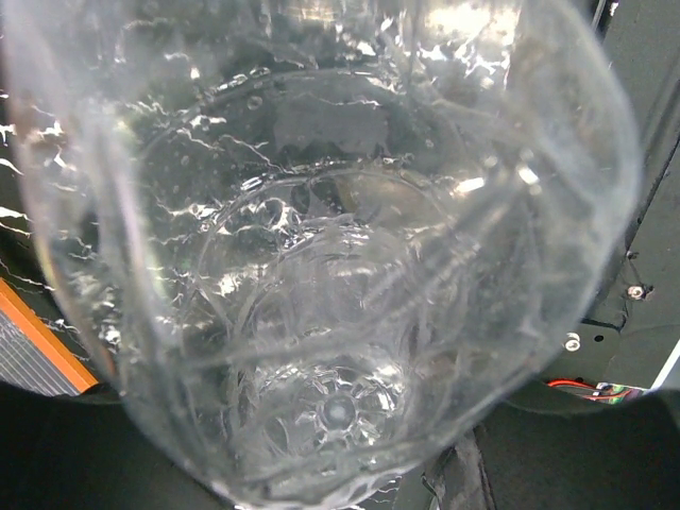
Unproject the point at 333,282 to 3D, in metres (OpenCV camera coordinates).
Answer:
(-0.006, 0.017, 0.299)

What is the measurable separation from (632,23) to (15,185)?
0.432 metres

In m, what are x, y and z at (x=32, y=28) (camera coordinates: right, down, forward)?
(-0.201, -0.150, 0.268)

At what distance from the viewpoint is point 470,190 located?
0.280m

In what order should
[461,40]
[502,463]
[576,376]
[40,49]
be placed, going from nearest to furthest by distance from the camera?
[502,463], [461,40], [40,49], [576,376]

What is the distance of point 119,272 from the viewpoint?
1.075ft

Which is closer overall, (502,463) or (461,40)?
(502,463)

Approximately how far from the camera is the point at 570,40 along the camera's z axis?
23.5 centimetres

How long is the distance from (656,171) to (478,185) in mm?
104

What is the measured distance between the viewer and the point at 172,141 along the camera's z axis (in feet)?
0.933

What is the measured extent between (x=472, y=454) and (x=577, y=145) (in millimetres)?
246

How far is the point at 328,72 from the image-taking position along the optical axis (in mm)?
260

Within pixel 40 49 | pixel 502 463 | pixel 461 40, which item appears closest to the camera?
pixel 502 463

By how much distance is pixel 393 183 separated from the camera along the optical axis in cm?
28.1

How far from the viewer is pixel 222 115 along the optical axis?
27.5 cm

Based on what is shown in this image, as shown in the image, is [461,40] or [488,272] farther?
[488,272]

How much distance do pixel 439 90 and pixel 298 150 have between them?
0.098m

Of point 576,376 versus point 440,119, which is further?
point 576,376

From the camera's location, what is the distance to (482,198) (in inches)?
11.07

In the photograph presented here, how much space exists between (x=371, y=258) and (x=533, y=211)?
0.379ft

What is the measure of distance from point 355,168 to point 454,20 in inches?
4.12

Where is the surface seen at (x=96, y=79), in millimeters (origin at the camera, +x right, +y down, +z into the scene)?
(-165, -121, 275)

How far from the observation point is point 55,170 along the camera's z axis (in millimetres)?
306
